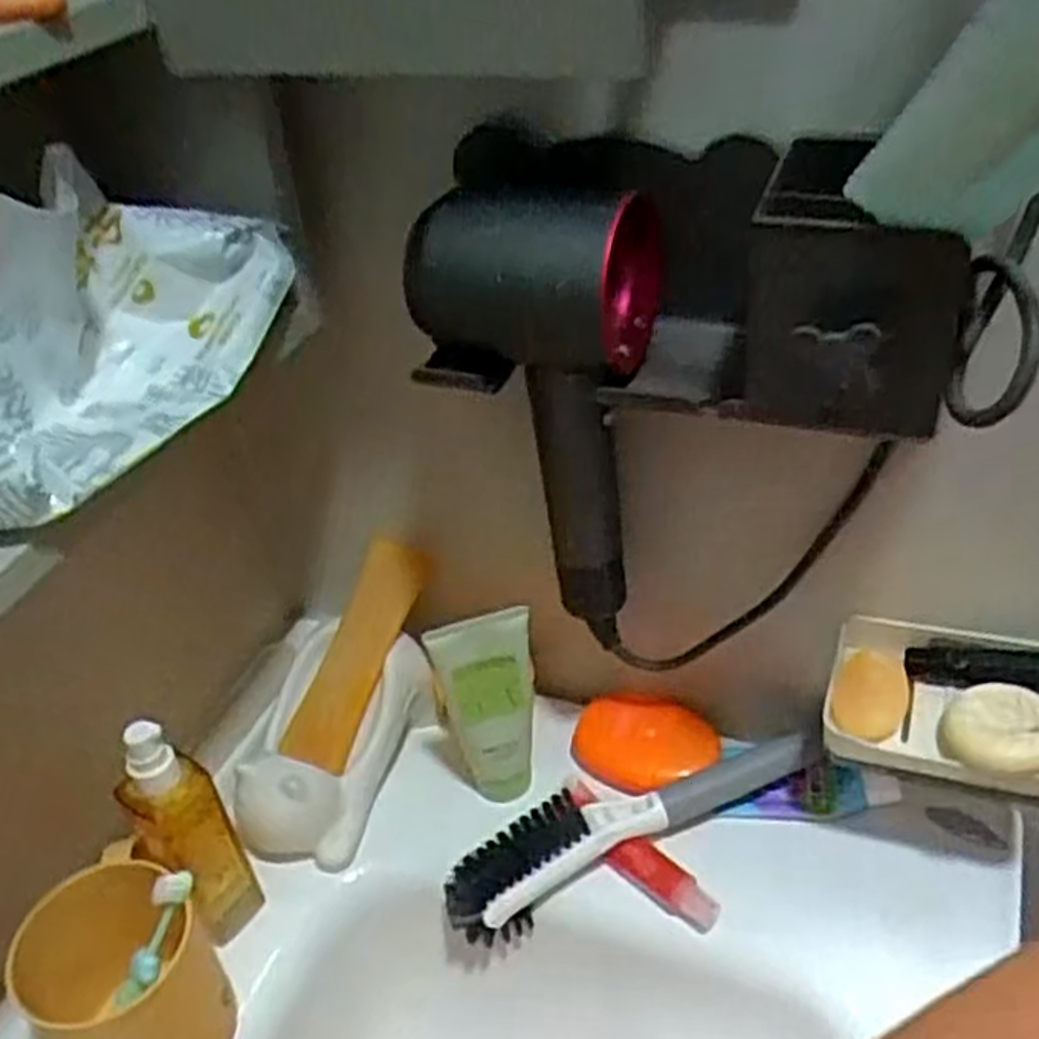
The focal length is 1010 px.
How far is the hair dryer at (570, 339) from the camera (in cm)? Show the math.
Edge pixels: (632, 192), (582, 618)
Actual size parallel to the image plane ~ 21.8 cm
Size in the image = sqrt((632 - 582)**2 + (618 - 192)**2) = 429 px
Distance = focal length * actual size / size in the image = 1010 * 21.8 / 429 = 51.3 cm
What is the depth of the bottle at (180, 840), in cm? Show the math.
Edge pixels: (129, 723), (230, 941)
Actual size parallel to the image plane ~ 12.9 cm
Size in the image = sqrt((230 - 129)**2 + (941 - 723)**2) = 240 px
Distance = focal length * actual size / size in the image = 1010 * 12.9 / 240 = 54.3 cm
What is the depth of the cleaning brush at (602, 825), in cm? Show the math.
Edge pixels: (463, 935), (807, 732)
Actual size parallel to the image plane ~ 24.1 cm
Size in the image = sqrt((807 - 463)**2 + (935 - 732)**2) = 399 px
Distance = focal length * actual size / size in the image = 1010 * 24.1 / 399 = 61.0 cm
